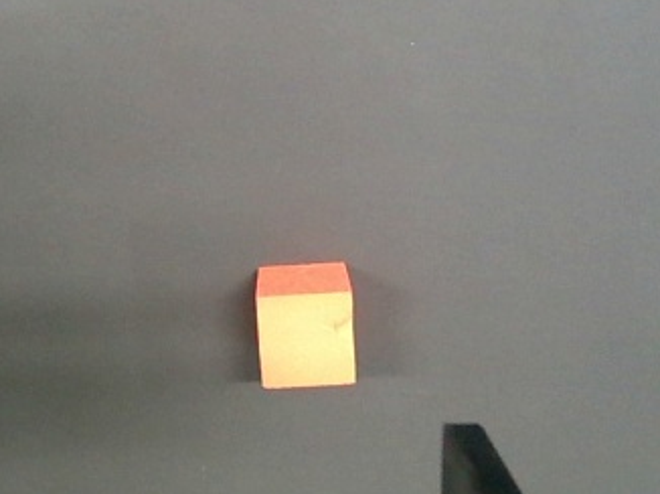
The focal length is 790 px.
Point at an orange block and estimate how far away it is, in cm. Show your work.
Position in the image: (306, 326)
Edges: (301, 263), (308, 388)
Span in the image = √((308 − 301)² + (388 − 263)²) = 125 px
Real span ≈ 8.4 cm
Distance = focal length × real span ÷ span in the image = 790 × 8.4 ÷ 125 = 53.1 cm
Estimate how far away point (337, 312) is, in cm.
49.4
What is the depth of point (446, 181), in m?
0.533
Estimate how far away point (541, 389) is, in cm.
55.8
